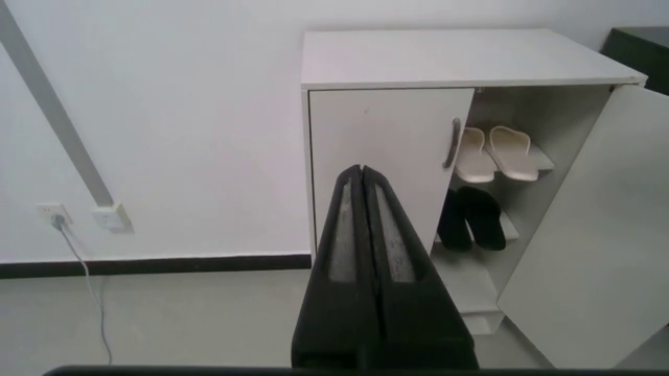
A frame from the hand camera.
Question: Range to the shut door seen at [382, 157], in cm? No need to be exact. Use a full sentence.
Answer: The distance between the lens and the shut door seen at [382, 157] is 53 centimeters.

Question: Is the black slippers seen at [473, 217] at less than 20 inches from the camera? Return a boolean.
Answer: False

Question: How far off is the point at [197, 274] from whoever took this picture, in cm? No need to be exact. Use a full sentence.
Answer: The estimated depth of the point at [197, 274] from the camera is 109 centimeters.

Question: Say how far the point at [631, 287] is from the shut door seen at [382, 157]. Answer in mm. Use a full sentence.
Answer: The point at [631, 287] and the shut door seen at [382, 157] are 461 millimeters apart.

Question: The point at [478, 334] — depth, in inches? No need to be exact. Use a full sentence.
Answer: In this image, the depth of the point at [478, 334] is roughly 38 inches.

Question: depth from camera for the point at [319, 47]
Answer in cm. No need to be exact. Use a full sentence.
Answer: The camera is separated from the point at [319, 47] by 56 centimeters.

